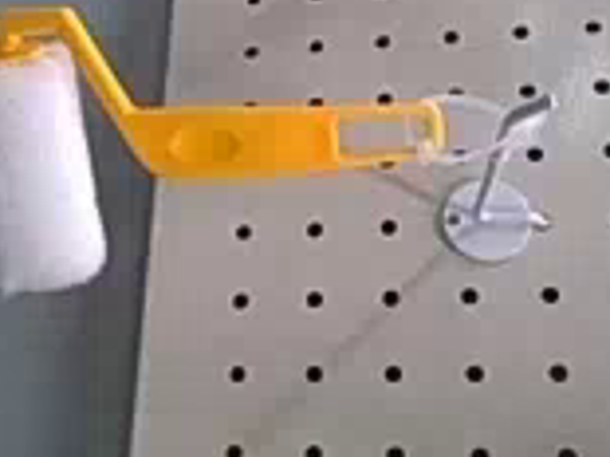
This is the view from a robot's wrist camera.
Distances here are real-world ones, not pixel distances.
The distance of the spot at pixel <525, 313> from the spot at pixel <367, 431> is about 0.072 metres.
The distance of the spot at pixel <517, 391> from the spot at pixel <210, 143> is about 0.143 metres.
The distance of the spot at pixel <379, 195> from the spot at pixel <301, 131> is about 0.101 metres.
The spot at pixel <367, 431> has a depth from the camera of 0.309 metres.
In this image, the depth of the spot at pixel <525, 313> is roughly 0.319 metres.
